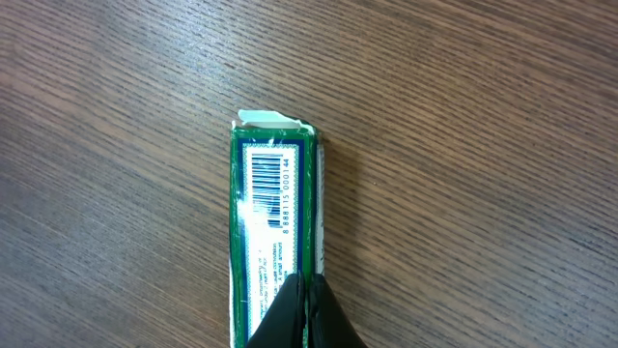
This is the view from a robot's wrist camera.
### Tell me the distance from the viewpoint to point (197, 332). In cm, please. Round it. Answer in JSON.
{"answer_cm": 14}

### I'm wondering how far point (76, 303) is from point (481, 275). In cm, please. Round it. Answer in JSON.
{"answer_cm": 19}

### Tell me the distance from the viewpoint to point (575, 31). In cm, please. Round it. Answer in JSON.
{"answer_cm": 11}

